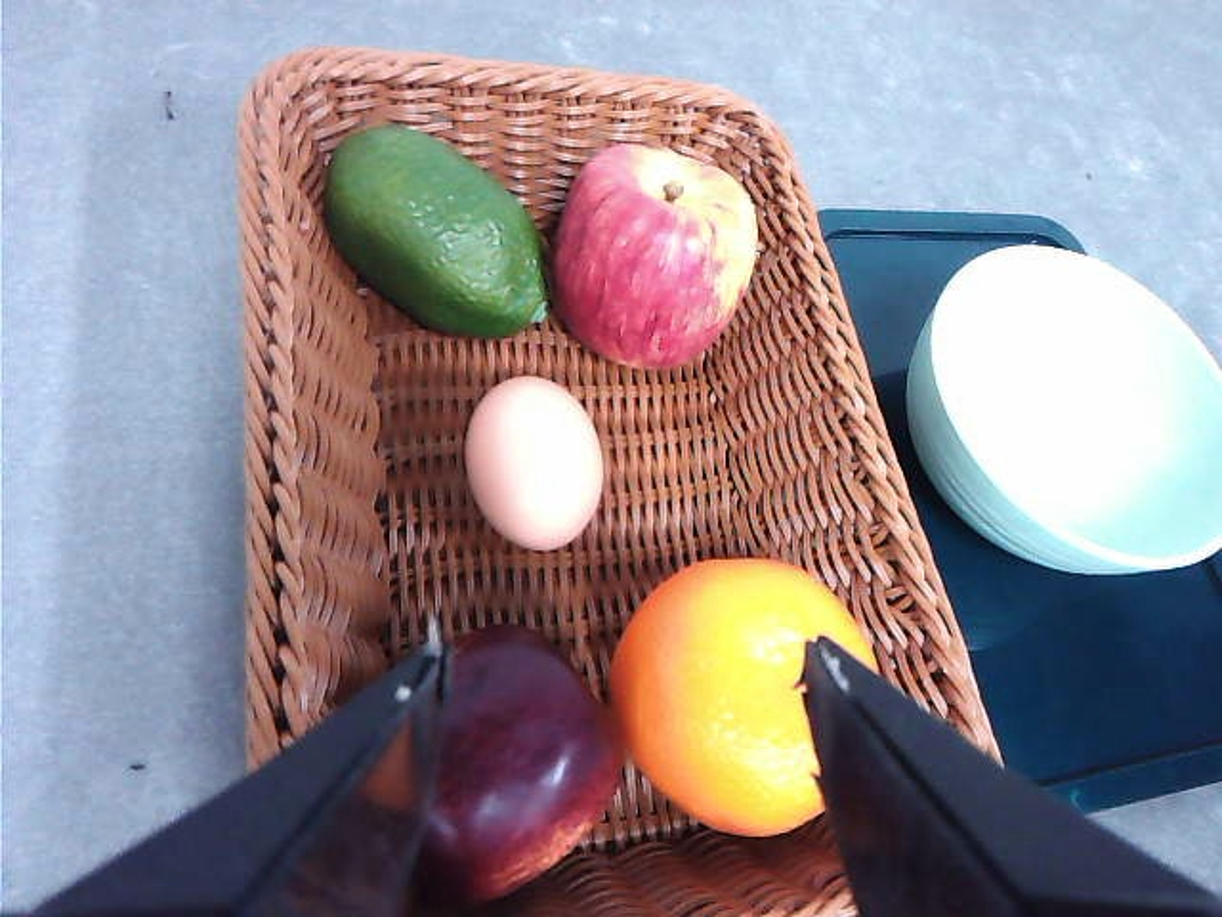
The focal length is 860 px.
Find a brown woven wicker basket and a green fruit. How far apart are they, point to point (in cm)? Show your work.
Brown woven wicker basket: at (753, 449), depth ≈ 32.5 cm
Green fruit: at (422, 220), depth ≈ 28.0 cm
Gap in the image plane ≈ 13.5 cm
Depth gap = 32.5 - 28.0 = 4.5 cm
Straight-line distance = √(gap in the image plane² + depth gap²) = √(13.5² + 4.5²) = 14.2 cm
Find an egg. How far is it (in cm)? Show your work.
Location: (531, 453)
Opposite edges: (533, 377), (533, 549)
Size in the image = 549 - 377 = 172 px
Real size ≈ 5.7 cm
Distance from the camera = focal length × real size / size in the image = 860 × 5.7 / 172 = 28.5 cm
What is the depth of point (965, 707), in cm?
25.5
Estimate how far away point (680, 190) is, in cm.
29.3
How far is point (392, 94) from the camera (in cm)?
30.6
